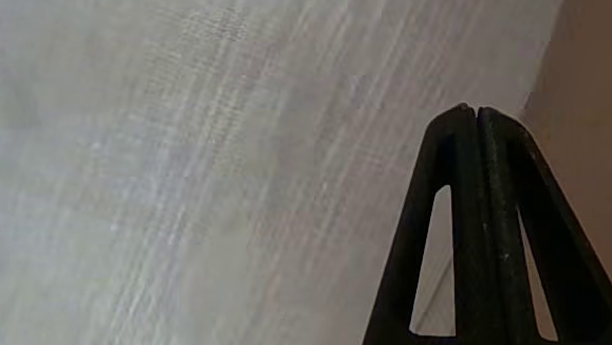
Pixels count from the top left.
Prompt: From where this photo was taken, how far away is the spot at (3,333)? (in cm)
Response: The spot at (3,333) sits about 25.2 centimetres away.

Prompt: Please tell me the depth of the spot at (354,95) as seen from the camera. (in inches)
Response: It's about 8.5 inches away.

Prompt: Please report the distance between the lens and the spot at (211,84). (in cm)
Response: Looks like 21.6 centimetres.

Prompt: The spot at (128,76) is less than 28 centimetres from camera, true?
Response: Yes.

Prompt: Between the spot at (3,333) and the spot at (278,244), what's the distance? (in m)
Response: Looks like 0.099 metres.

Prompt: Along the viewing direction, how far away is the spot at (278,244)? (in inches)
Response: It's about 9.3 inches away.

